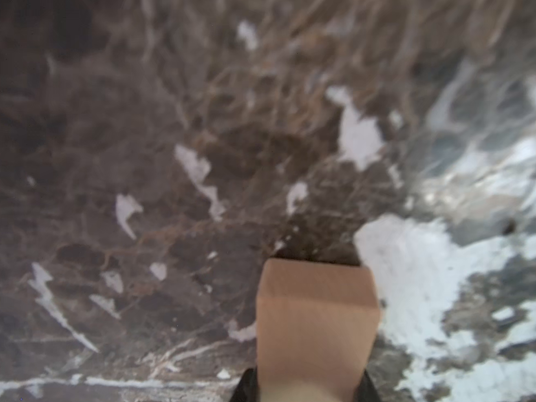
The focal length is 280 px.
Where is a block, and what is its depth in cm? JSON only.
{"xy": [318, 303], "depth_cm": 6.6}
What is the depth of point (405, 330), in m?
0.08
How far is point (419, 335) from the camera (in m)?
0.09
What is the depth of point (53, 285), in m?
0.09
